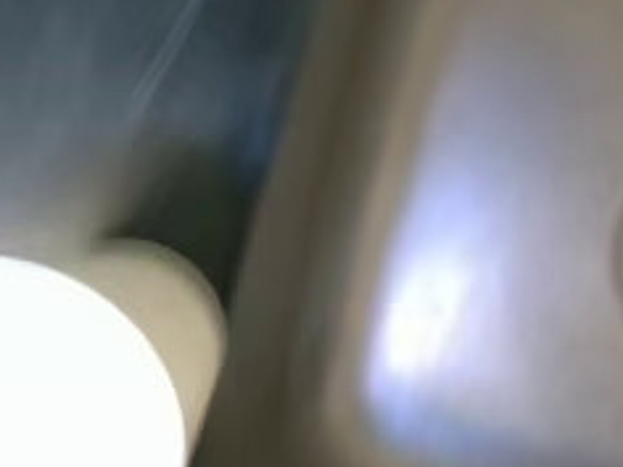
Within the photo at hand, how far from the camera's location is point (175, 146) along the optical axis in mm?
272

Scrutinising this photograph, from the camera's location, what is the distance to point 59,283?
0.600ft

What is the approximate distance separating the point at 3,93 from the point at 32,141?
0.051 feet

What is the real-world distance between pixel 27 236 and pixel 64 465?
0.11 meters

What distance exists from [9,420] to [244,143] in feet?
0.37

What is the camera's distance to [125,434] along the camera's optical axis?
0.613 ft

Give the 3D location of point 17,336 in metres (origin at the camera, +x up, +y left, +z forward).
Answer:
(-0.021, 0.058, 0.185)

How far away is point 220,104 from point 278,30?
2.8cm

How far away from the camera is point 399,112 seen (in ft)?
0.91

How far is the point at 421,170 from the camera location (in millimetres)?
279

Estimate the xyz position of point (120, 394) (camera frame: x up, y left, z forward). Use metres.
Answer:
(-0.033, 0.038, 0.186)

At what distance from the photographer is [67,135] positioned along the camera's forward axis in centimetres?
27.4

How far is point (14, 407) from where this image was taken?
0.19 metres

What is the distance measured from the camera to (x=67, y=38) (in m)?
0.27

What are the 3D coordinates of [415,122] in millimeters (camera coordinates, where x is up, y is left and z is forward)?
(35, -34, 278)

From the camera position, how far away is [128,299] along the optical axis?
0.656 feet
